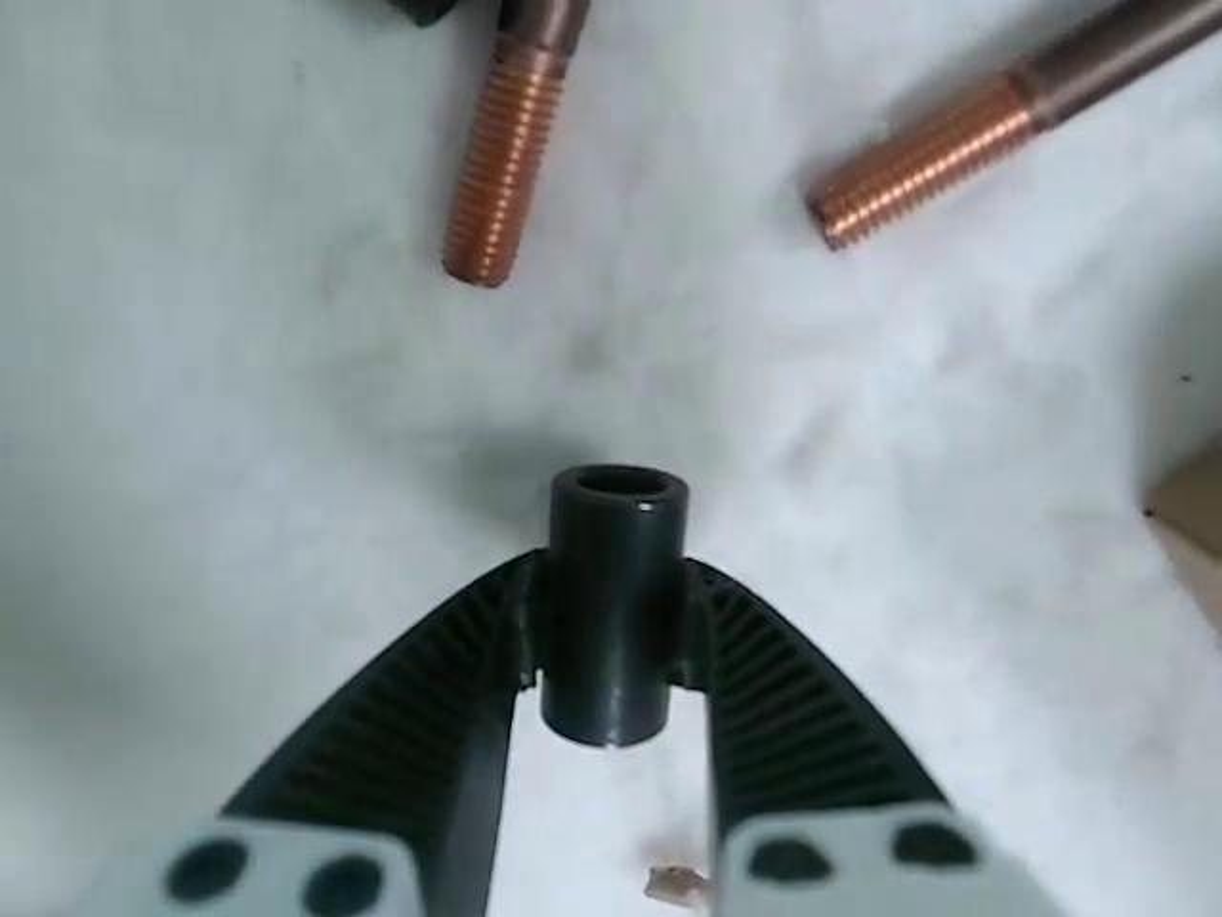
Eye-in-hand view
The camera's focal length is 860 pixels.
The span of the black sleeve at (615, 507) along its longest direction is 4.1 cm.
